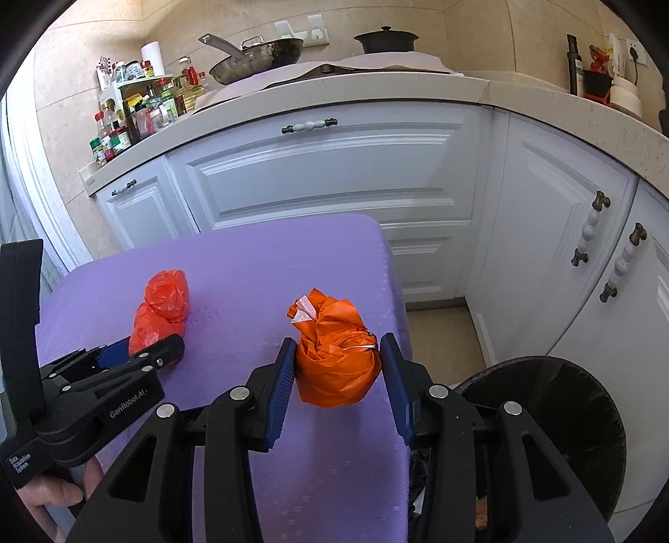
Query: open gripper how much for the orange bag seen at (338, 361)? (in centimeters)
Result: 3.5 cm
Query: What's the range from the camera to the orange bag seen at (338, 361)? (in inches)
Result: 3.9 in
